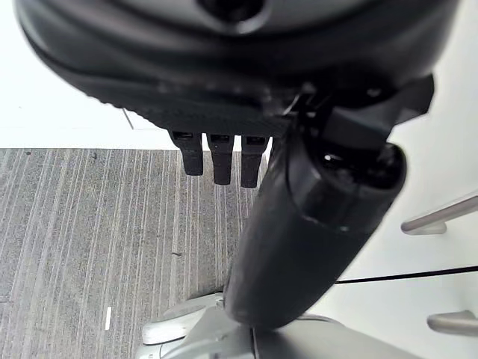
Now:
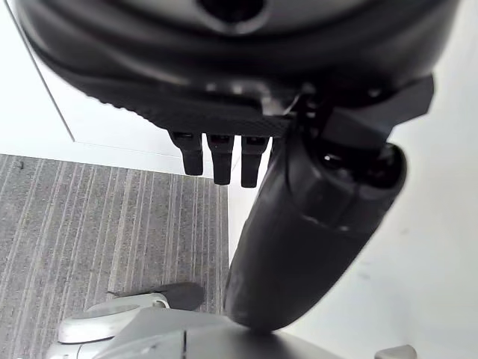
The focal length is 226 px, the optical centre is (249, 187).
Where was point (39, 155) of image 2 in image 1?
[106, 146]
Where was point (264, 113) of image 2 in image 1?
on the gripper
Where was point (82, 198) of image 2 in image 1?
[144, 178]
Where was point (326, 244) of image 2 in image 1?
on the gripper
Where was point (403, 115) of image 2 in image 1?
on the gripper
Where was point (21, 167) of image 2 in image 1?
[95, 157]
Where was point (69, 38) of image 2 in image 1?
on the gripper
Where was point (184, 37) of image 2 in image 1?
on the gripper
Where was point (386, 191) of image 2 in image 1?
on the gripper
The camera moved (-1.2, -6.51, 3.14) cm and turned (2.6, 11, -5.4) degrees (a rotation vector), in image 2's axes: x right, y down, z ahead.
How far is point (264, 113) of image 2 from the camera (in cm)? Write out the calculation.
Same point in image 1: it moves with the camera, so can't triangulate
Depth by eye ≈ 6.4 cm
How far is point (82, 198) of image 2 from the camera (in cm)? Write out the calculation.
Same point in image 1: (144, 178)
Lens distortion: small
With the camera's turn undone = (144, 178) rotated by (-2.6, -11, 5.4) degrees = (87, 175)
Disparity in y = 175 - 198 = -23 px
Pixels from centre = 175 - 187 = -12 px
Depth = (focal length * move down - pixels from centre * move ahead) / disparity = (226 * (-6.51) - (-12) * 3.14) / (-23) = (-1471.26 - (-37.68)) / (-23) = -1433.58 / (-23) = 62.3 cm
